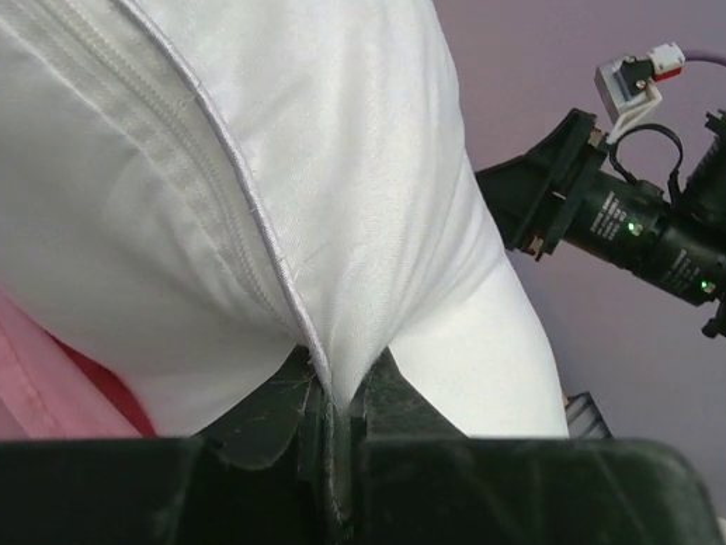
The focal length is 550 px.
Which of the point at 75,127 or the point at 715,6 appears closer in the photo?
the point at 75,127

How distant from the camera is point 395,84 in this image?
0.144 m

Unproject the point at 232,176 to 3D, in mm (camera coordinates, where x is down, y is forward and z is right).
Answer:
(-21, 123, -29)

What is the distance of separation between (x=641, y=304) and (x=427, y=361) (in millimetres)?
693

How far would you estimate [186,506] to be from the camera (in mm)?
37

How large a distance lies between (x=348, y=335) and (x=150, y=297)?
0.063 meters

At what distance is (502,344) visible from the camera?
0.557 ft

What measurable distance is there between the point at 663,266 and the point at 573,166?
0.301 feet

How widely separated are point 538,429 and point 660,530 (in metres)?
0.150

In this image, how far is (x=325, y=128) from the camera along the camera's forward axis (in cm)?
13.1

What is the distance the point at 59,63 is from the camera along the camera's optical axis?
11.8 cm

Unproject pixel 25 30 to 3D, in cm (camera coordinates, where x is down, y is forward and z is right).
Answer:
(-5.1, 11.6, -7.1)

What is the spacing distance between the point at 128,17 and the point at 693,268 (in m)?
0.364

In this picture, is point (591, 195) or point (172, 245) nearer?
point (172, 245)

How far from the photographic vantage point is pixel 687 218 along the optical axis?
0.355 m

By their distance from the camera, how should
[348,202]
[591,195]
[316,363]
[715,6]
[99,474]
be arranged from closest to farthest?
[99,474] → [316,363] → [348,202] → [591,195] → [715,6]

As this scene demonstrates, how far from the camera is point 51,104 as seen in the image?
12.2cm

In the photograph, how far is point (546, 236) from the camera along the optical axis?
0.372 metres

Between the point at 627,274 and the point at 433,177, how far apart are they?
697mm

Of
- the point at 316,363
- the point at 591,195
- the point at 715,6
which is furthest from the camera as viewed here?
the point at 715,6

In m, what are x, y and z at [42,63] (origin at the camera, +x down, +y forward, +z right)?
(-0.045, 0.117, -0.068)

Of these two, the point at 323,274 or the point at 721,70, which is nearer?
the point at 323,274

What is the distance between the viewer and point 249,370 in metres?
0.159
